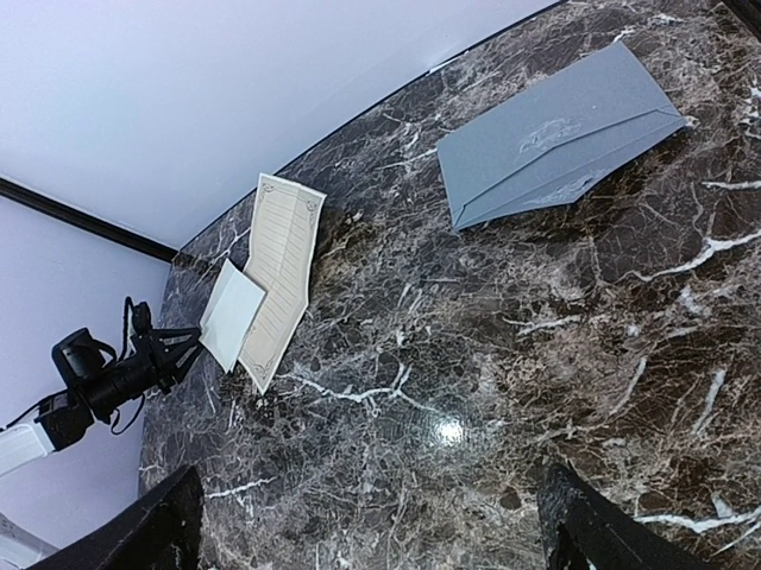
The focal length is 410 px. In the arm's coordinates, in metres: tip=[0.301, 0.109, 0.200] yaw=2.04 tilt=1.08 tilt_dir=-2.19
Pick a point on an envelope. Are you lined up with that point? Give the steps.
Envelope: at (545, 145)
Spot straight below the gripper: (570, 465)
Gap right in the picture ≈ 0.031 m (measured parallel to the ground, though from here the point appears left of the landing spot)
Gap up in the picture ≈ 0.248 m
Picture right, in the arm's axes = (cos(yaw), sin(yaw)) = (cos(2.04), sin(2.04)) = (-0.452, 0.892)
Picture up, in the arm's axes = (-sin(yaw), cos(yaw)) = (-0.892, -0.452)
Move = gap right × picture right + gap up × picture up = 0.031 × (-0.452, 0.892) + 0.248 × (-0.892, -0.452) = (-0.235, -0.084) m
New position = tip + move = (0.301, 0.109) + (-0.235, -0.084) = (0.066, 0.025) m
Distance to move = √((-0.235)² + (-0.084)²) = 0.250 m
Lined up (within 0.02 m)? 0.250 ≥ 0.02, so no
